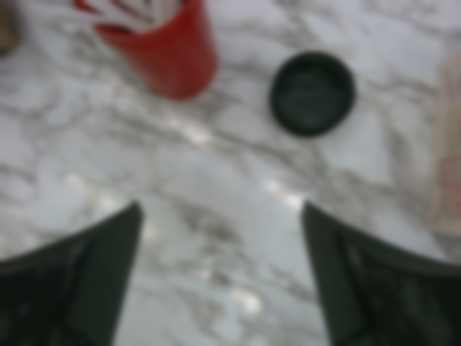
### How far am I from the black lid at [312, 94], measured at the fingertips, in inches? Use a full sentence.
From the fingertips, the distance to the black lid at [312, 94] comes to 9.2 in.

